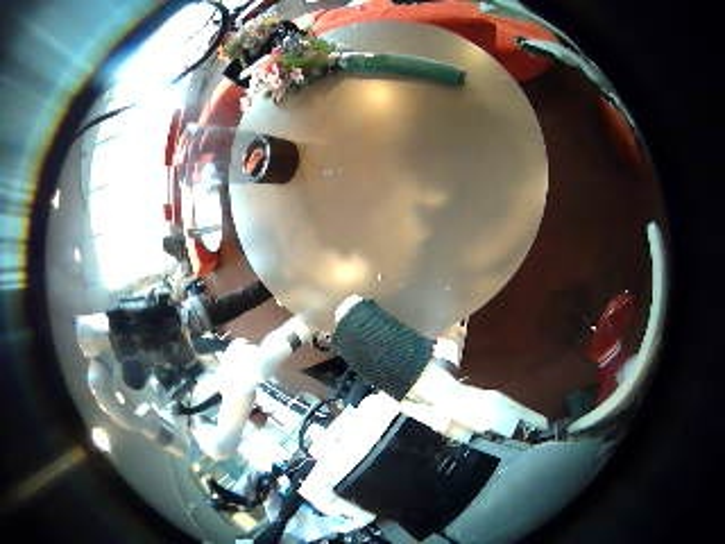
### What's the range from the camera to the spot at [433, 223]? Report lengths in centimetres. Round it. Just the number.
28

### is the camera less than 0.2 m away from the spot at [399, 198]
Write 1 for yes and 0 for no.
0

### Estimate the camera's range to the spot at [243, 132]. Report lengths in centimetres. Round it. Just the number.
23

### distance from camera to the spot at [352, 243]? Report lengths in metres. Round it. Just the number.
0.37

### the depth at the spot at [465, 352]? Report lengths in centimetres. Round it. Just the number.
112

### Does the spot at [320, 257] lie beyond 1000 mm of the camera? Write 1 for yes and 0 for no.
0

